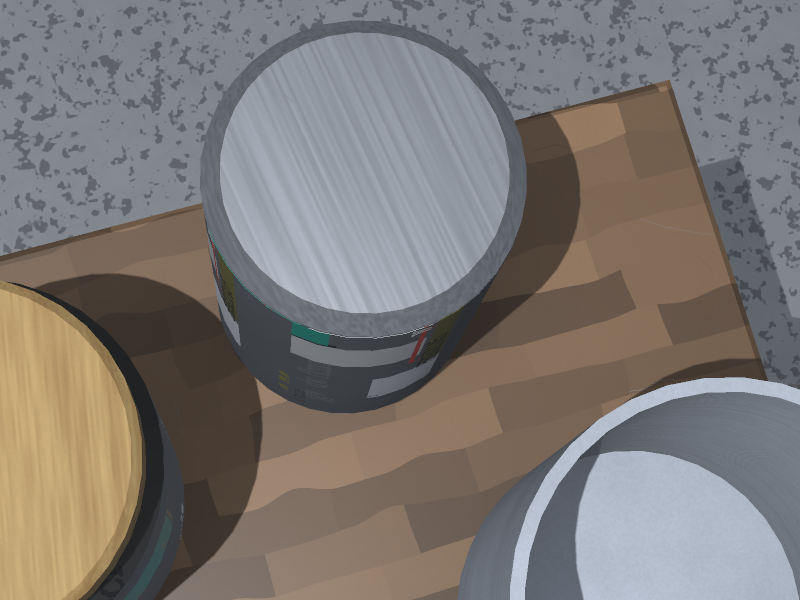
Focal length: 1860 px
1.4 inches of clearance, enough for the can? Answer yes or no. no
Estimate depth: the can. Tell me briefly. The range from the camera to the can is 14.6 inches.
